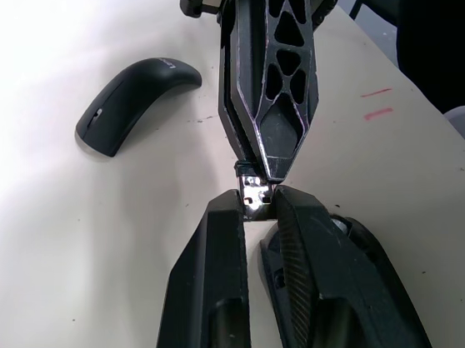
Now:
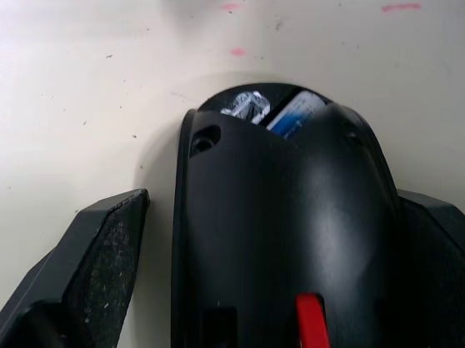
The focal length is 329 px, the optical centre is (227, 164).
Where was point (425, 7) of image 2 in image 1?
[396, 109]
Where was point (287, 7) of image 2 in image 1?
hidden
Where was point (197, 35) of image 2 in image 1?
hidden
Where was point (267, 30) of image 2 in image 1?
hidden
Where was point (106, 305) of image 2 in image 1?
on the gripper
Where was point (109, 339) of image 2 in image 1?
on the gripper
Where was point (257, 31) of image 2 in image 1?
hidden
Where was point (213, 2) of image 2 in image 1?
hidden
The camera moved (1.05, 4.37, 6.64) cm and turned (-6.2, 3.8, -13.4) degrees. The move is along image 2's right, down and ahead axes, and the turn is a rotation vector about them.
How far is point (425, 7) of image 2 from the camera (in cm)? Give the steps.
Match in image 1: (396, 109)
Lens distortion: small
With the camera's turn undone = (396, 109) rotated by (6.2, -3.8, 13.4) degrees = (384, 112)
Parallax in y = 112 − 7 = 105 px
Pixels from centre = 112 − 164 = -52 px
Depth = (focal length × move down − pixels from centre × move ahead) / parallax = (329 × 4.37 − (-52) × 6.64) / 105 = (1437.73 − (-345.28)) / 105 = 1783.01 / 105 = 17.0 cm
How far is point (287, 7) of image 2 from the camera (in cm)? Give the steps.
Match in image 1: hidden, so can't triangulate
Depth by eye ≈ 16.7 cm
